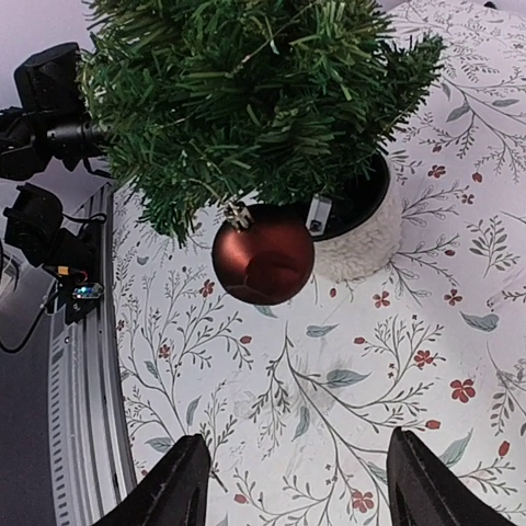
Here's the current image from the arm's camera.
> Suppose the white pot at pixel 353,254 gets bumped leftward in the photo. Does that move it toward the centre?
yes
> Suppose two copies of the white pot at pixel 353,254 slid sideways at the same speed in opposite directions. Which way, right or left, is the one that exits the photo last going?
left
